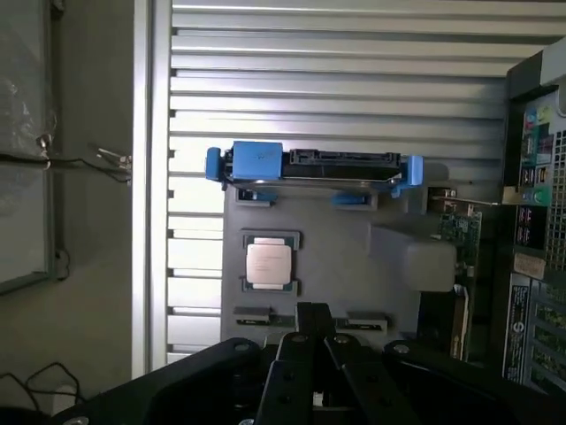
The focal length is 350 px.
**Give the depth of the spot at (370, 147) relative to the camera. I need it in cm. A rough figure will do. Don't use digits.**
thirty-four centimetres

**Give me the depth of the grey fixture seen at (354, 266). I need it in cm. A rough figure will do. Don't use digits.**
thirty-four centimetres

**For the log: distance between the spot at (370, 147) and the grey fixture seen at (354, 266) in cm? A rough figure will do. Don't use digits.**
twelve centimetres

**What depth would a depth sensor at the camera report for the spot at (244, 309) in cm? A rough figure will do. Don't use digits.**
thirty-four centimetres

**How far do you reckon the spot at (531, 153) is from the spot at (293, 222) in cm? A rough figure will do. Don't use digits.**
twenty-two centimetres

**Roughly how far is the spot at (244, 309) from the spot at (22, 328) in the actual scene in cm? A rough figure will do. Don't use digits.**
one hundred twenty-eight centimetres

